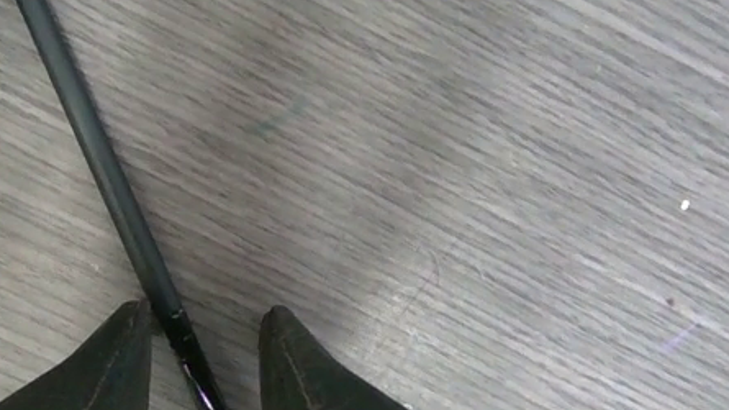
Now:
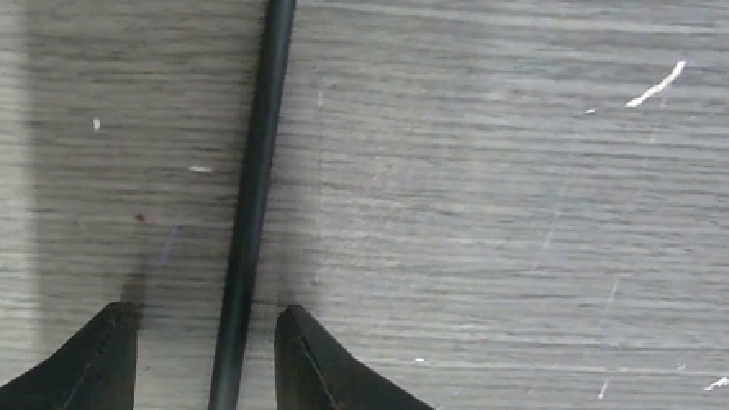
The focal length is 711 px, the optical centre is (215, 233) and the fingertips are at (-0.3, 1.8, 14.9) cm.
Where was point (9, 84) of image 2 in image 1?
[633, 138]
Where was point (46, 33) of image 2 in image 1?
[692, 111]
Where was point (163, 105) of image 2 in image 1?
out of view
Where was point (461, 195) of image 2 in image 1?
out of view
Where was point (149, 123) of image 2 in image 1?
out of view
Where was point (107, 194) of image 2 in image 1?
[655, 268]
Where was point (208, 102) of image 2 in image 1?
out of view
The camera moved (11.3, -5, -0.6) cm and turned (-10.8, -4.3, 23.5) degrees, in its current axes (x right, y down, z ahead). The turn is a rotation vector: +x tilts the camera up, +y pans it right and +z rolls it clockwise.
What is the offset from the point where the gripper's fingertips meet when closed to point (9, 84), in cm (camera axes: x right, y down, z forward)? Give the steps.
In image 1: (633, 138)
Lens distortion: small
With the camera's turn undone = (633, 138) rotated by (10.8, 4.3, -23.5) degrees = (628, -202)
Shift in x = 628 - 9 = 619 px
Pixels from centre = 628 - 215 = 413 px
Depth = (focal length * move right - pixels from centre * move ahead) / shift = (711 * 11.3 - 413 * (-0.6)) / 619 = (8034.3 - (-247.8)) / 619 = 8282.1 / 619 = 13.4 cm
Right of the camera = (x - centre x) * depth / focal length = (9 - 215) * 13.4 / 711 = -3.9 cm
Down from the camera = (y - centre y) * depth / focal length = (84 - 233) * 13.4 / 711 = -2.8 cm
Offset = (right, down, depth) - fingertips = (-3.9, -2.8, 13.4) - (-0.3, 1.8, 14.9) = (-3.6, -4.6, -1.5) cm
Is that point where the fingertips would close? no
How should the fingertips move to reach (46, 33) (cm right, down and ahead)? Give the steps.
In image 1: (692, 111)
Lens distortion: small
With the camera's turn undone = (692, 111) rotated by (10.8, 4.3, -23.5) degrees = (684, -264)
Shift in x = 684 - 46 = 638 px
Pixels from centre = 684 - 215 = 469 px
Depth = (focal length * move right - pixels from centre * move ahead) / shift = (711 * 11.3 - 469 * (-0.6)) / 638 = (8034.3 - (-281.4)) / 638 = 8315.7 / 638 = 13.0 cm
Right of the camera = (x - centre x) * depth / focal length = (46 - 215) * 13.0 / 711 = -3.1 cm
Down from the camera = (y - centre y) * depth / focal length = (33 - 233) * 13.0 / 711 = -3.7 cm
Offset = (right, down, depth) - fingertips = (-3.1, -3.7, 13.0) - (-0.3, 1.8, 14.9) = (-2.8, -5.5, -1.9) cm
Is that point where the fingertips would close? no
